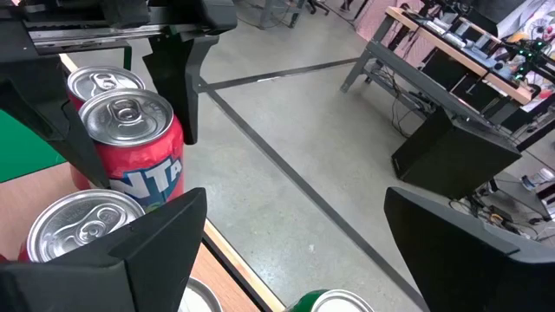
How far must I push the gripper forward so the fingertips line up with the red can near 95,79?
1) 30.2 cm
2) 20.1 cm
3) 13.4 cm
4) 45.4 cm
3
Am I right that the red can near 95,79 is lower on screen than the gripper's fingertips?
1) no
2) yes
1
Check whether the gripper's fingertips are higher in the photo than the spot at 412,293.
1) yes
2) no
1
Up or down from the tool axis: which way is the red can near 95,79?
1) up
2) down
1
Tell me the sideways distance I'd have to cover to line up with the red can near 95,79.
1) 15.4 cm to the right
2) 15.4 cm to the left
2
